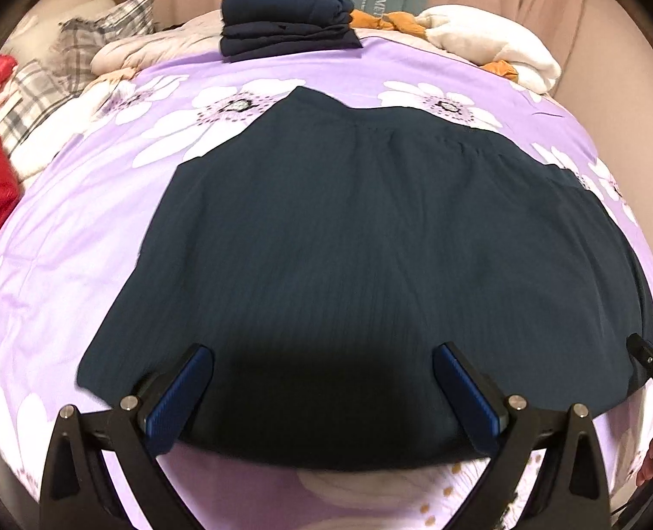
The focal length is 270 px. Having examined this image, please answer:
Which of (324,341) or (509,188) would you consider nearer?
(324,341)

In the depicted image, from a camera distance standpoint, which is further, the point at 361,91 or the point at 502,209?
the point at 361,91

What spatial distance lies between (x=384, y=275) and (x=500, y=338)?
0.242ft

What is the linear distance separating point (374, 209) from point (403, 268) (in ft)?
0.14

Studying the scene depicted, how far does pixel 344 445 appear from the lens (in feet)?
0.29

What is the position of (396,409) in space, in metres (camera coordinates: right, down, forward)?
(0.030, 0.061, 0.097)

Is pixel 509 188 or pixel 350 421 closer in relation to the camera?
pixel 350 421

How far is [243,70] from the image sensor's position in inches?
14.75

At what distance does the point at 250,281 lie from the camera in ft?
0.41

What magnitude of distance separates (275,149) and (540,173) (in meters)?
0.29

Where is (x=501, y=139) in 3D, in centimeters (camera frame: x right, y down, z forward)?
(21.9, -15.8, 24.9)

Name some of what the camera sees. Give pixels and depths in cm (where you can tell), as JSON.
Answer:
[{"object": "navy garment", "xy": [367, 231], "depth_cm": 14.6}, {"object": "purple floral bedspread", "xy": [83, 213]}]

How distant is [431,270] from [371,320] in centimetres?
4.8

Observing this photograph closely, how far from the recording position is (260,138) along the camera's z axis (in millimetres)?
190

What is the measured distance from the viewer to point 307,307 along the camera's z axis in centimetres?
12.1

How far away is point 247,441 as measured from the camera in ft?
0.28

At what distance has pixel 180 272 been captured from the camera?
0.404ft

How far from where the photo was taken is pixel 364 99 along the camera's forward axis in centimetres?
31.8
